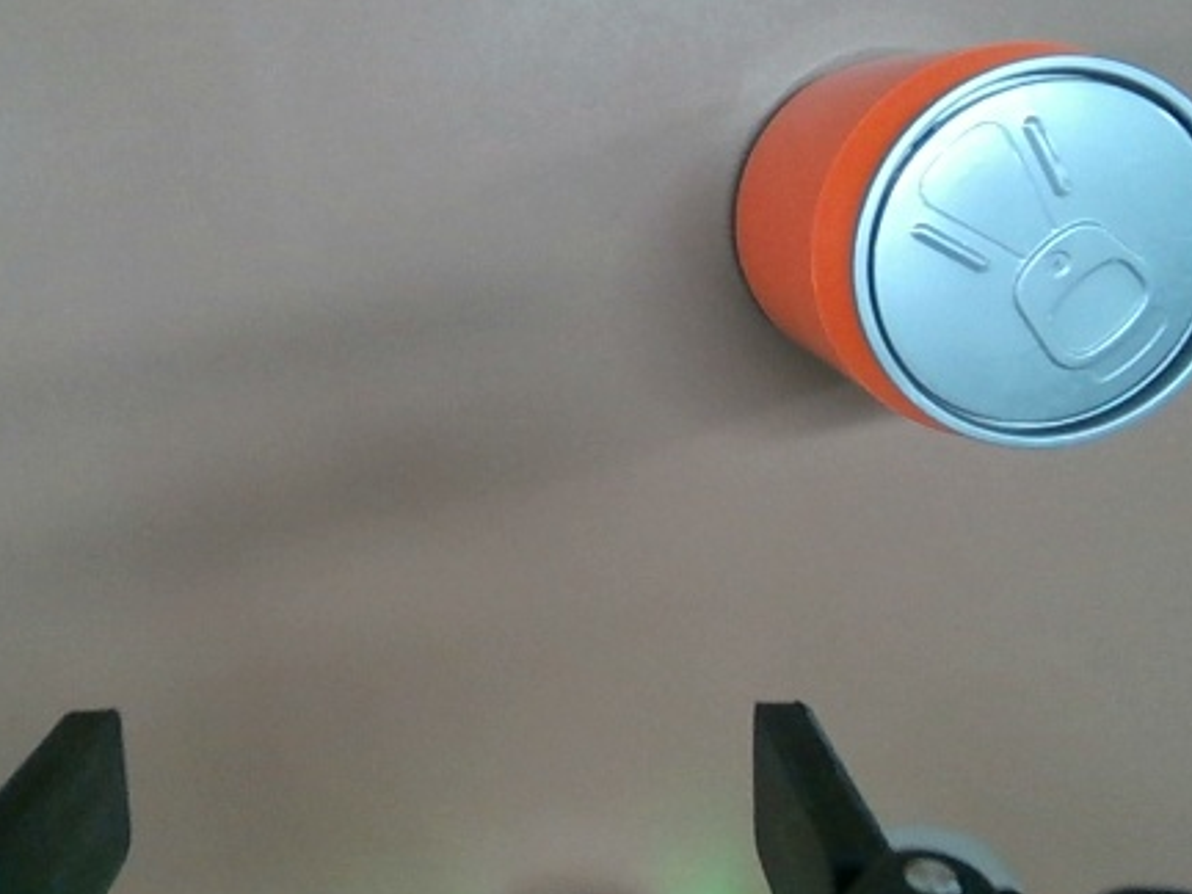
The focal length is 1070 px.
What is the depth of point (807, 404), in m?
0.663
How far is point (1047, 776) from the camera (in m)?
0.713
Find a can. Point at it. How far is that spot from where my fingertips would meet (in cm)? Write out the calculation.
Where the fingertips would meet: pixel (441, 721), depth ≈ 16.4 cm
Can: pixel (997, 230), depth ≈ 44.1 cm
Forward = object depth - fingertip depth = 44.1 - 16.4 = 27.7 cm
Right of the fingertips ≈ 21.2 cm
Down from the fingertips ≈ -10.2 cm
Distance = √(forward² + right² + down²) = √(27.7² + 21.2² + (-10.2)²) = 36.3 cm
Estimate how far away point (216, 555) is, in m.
0.686
